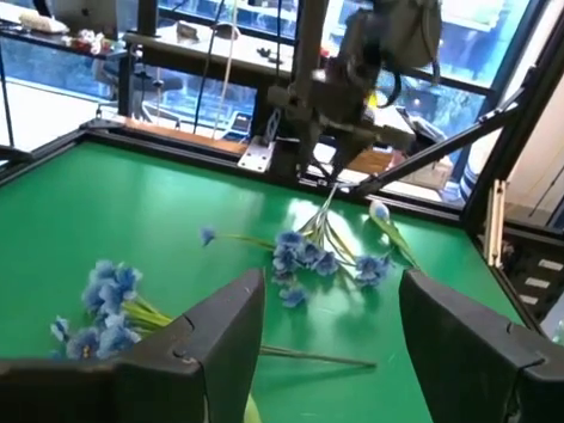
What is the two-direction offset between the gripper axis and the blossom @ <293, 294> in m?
The move is 0.008 m left and 0.179 m down.
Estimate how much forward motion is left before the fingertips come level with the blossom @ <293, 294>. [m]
Still 0.293 m.
